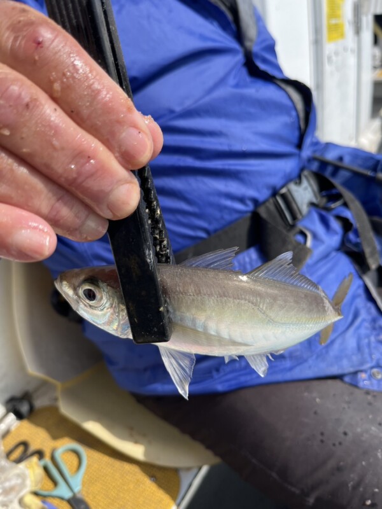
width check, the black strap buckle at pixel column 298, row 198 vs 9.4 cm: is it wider No
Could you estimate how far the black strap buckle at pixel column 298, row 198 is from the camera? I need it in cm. 77.9
